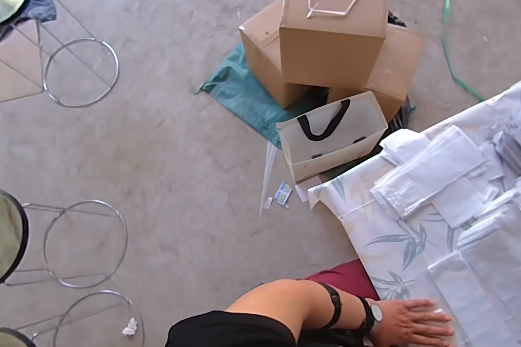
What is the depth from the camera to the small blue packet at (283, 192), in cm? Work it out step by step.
Edges: (288, 184), (278, 204)
Actual size across the view: about 9.1 cm
Apparent size = sqrt((288 - 278)^2 + (204 - 184)^2) = 22 px
Focal length: about 280 px
Depth = focal length * actual size / apparent size = 280 * 9.1 / 22 = 115.8 cm
